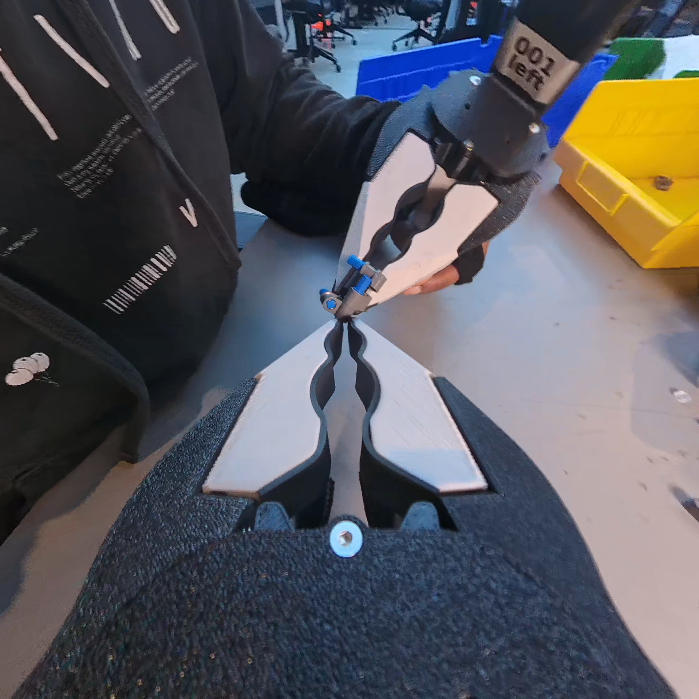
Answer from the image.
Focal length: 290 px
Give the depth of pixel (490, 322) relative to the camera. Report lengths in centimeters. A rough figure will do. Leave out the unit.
26
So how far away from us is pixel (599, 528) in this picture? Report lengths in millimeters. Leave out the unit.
163
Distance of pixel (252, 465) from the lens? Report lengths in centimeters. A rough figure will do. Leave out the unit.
7
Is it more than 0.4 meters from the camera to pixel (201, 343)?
No
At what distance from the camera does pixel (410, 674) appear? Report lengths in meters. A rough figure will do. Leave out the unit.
0.04
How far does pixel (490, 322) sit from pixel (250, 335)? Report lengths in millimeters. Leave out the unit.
207
